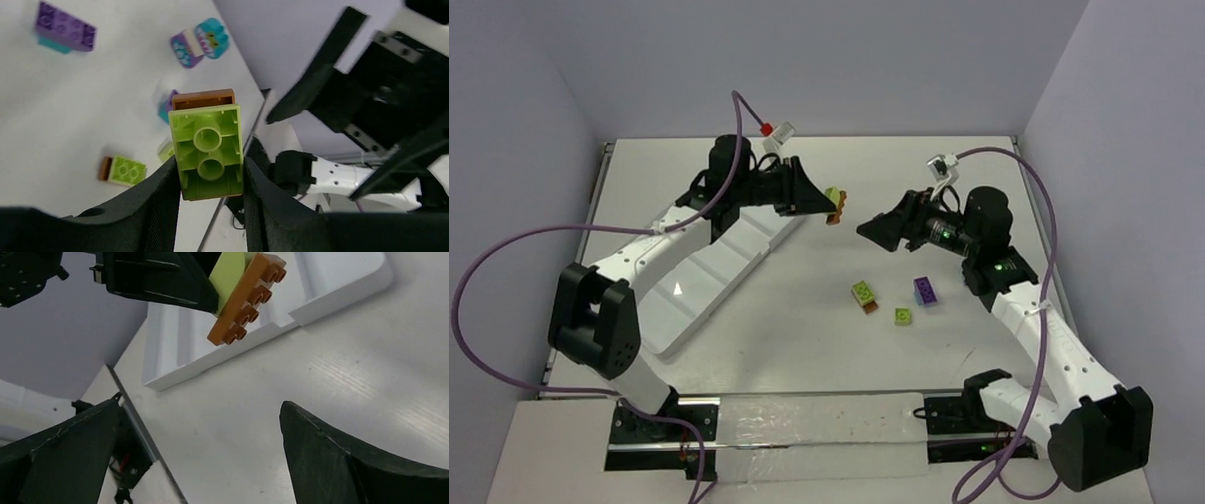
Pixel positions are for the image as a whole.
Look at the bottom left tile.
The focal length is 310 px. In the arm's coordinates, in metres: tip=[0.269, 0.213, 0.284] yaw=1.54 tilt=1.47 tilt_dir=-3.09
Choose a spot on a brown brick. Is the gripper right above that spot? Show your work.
Brown brick: at (248, 300)
Going straight down, the gripper lands at: (371, 486)
Offset right in the picture ≈ 0.026 m (as if seen from straight overhead; perspective puts the point's pixel left of the landing spot)
Offset up in the picture ≈ 0.064 m
Picture right, in the arm's axes = (cos(yaw), sin(yaw)) = (cos(1.54), sin(1.54)) = (0.031, 1.000)
Picture up, in the arm's axes = (-sin(yaw), cos(yaw)) = (-1.000, 0.031)
Move = offset right · picture right + offset up · picture up = 0.026 · (0.031, 1.000) + 0.064 · (-1.000, 0.031) = (-0.063, 0.028) m
Goal = tip + move = (0.269, 0.213) + (-0.063, 0.028) = (0.206, 0.241) m
Length of the move = √((-0.063)² + 0.028²) = 0.069 m
Lined up (within 0.02 m)? 0.069 ≥ 0.02, so no
